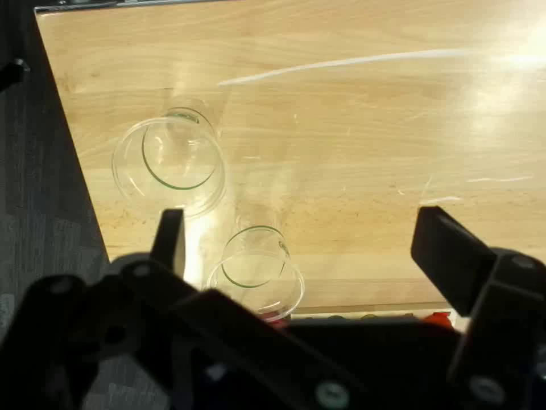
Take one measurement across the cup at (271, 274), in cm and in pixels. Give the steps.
True size: about 11.6 cm
Endpoints: (225, 247), (303, 294)
Apparent size = sqrt((303 - 225)^2 + (294 - 247)^2) = 91 px
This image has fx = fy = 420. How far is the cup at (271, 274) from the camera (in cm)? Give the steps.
Depth = focal length * true size / apparent size = 420 * 11.6 / 91 = 53.5 cm
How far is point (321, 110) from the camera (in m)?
0.40
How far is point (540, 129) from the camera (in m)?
0.39
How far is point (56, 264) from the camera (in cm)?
160.1
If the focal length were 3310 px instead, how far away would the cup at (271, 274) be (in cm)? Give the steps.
Depth = focal length * true size / apparent size = 3310 * 11.6 / 91 = 421.9 cm
